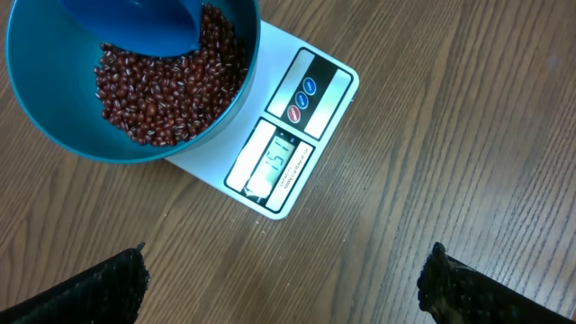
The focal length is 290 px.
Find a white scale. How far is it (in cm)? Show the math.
Position in the image: (256, 161)
Endpoints: (224, 192), (309, 44)
Apparent span = √((309 − 224)² + (192 − 44)²) = 171 px
Real span ≈ 15.1 cm
Distance = focal length × real span / apparent span = 290 × 15.1 / 171 = 25.6 cm
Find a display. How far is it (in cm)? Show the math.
Position in the image: (279, 152)
Endpoints: (255, 195), (285, 140)
Apparent span = √((285 − 255)² + (195 − 140)²) = 63 px
Real span ≈ 5.4 cm
Distance = focal length × real span / apparent span = 290 × 5.4 / 63 = 24.9 cm
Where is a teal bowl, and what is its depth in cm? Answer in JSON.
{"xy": [52, 49], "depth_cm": 21.1}
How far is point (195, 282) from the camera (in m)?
0.261
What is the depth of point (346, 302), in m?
0.252
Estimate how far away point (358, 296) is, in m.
0.252
